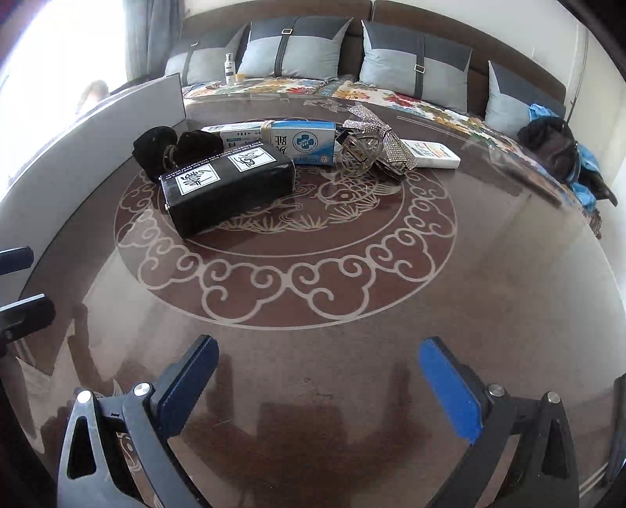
Query: camera to pixel (197,127) distance pls
Use centimeters. Round it.
Result: 31 cm
Query: Taking depth into account, what's the distance between the flat white box @ (430,152) and pixel (169,249)? Use centimeters. Round it.
Result: 30 cm
Query: How far off is the glittery rhinestone bow @ (380,131) from pixel (291,97)? Use centimeters. Round it.
Result: 35 cm
Query: When you look at this photo, can you tell me which of the two, the glittery rhinestone bow @ (380,131) or pixel (291,97), is positioned farther away from the camera that took it?
Result: pixel (291,97)
Query: Depth to the flat white box @ (430,152), please. Use centimeters. Round it.
Result: 25 cm
